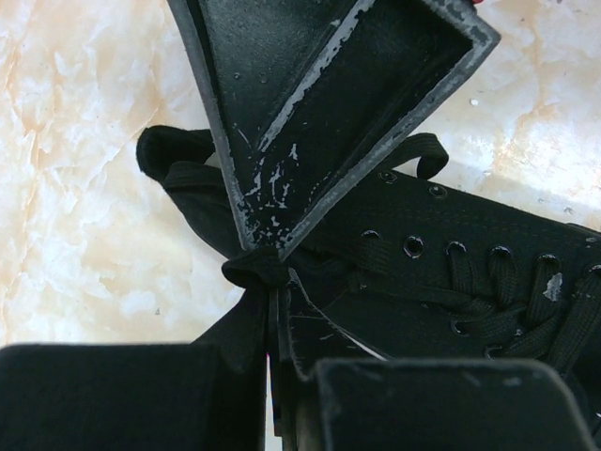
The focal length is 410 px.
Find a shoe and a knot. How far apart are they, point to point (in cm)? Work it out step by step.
Shoe: at (444, 276), depth ≈ 15.2 cm
Knot: at (254, 270), depth ≈ 11.9 cm
Gap across the image ≈ 7.0 cm
Depth gap = 15.2 - 11.9 = 3.3 cm
Total distance = √(gap across the image² + depth gap²) = √(7.0² + 3.3²) = 7.7 cm
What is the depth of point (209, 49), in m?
0.09
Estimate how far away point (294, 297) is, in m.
0.12
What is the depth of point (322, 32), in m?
0.09
